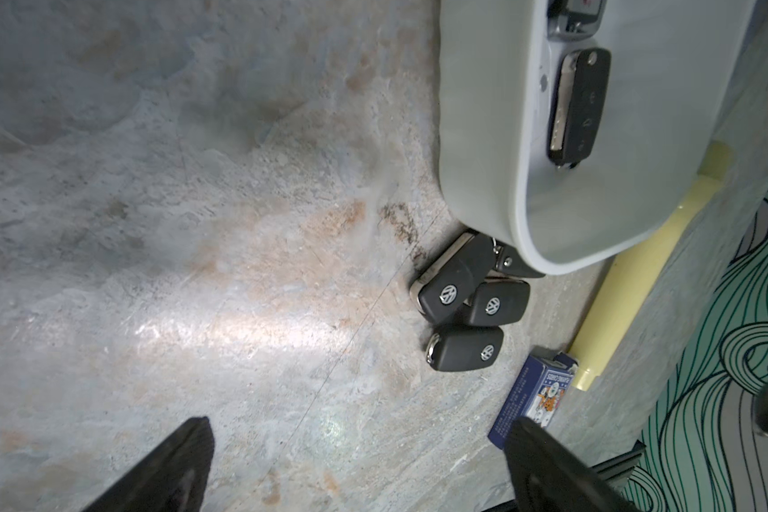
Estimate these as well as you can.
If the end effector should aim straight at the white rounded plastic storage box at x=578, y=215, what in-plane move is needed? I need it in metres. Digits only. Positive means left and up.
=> (-0.140, 0.026)
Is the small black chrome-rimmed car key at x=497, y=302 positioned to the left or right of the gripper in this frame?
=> right
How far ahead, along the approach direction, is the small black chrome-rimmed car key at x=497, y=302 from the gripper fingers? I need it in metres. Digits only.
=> 0.116
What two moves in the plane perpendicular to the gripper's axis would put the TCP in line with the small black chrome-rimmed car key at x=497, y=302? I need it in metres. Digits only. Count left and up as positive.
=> (-0.100, -0.035)
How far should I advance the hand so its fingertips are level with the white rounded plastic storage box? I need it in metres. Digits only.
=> 0.119
